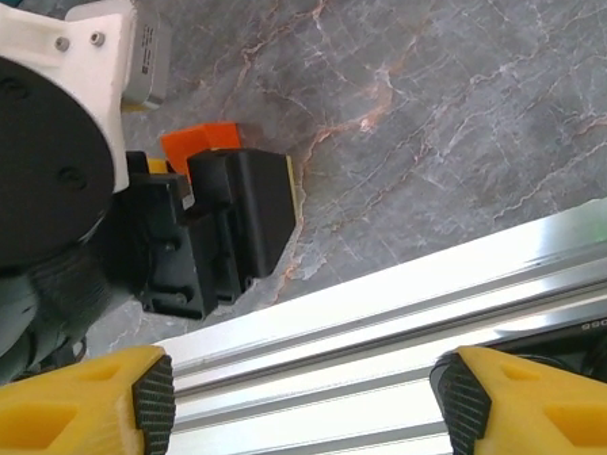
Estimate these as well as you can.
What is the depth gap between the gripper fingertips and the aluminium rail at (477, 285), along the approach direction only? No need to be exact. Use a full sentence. The approach depth from the fingertips to the aluminium rail at (477, 285) is about 140 mm.
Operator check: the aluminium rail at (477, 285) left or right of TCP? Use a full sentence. Relative to my fingers, the aluminium rail at (477, 285) is on my right.
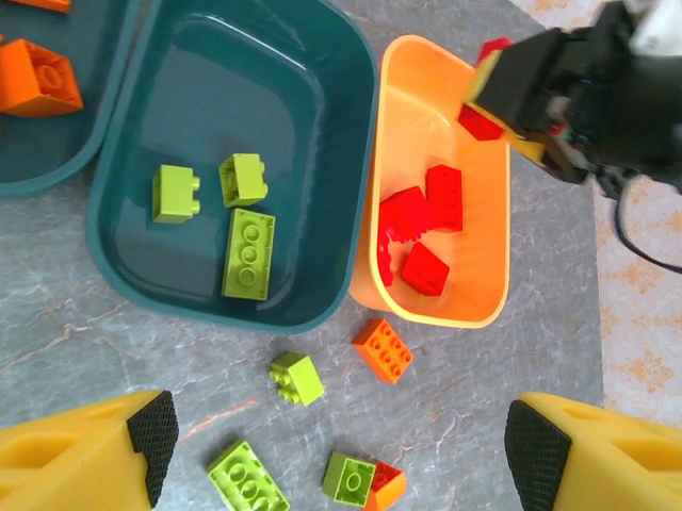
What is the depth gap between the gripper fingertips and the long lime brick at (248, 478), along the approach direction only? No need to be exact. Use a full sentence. The approach depth from the fingertips to the long lime brick at (248, 478) is about 125 mm.
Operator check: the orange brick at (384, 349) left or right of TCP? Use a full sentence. Relative to my fingers, the orange brick at (384, 349) is on my right.
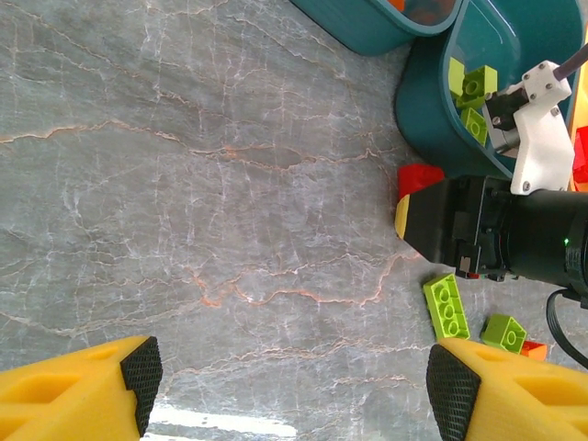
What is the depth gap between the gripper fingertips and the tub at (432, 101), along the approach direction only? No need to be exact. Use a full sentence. The approach depth from the fingertips to the tub at (432, 101) is about 220 mm.
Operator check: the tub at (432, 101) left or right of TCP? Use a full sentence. Relative to my fingers, the tub at (432, 101) is on my right.
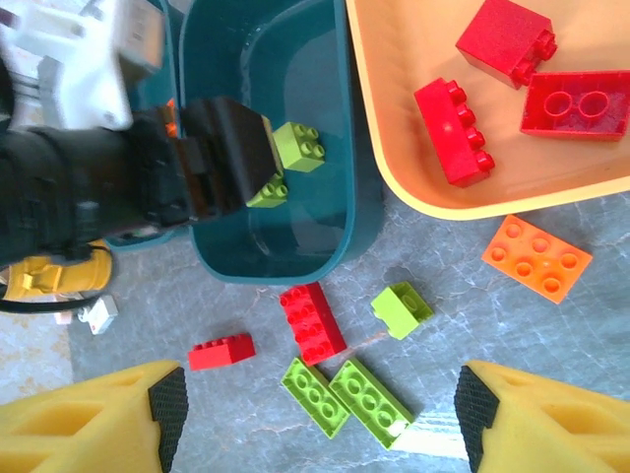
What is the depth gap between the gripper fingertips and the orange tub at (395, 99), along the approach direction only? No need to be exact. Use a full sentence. The approach depth from the fingertips to the orange tub at (395, 99) is about 191 mm.
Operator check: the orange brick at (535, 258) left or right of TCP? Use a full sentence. Relative to my fingers, the orange brick at (535, 258) is on my right.
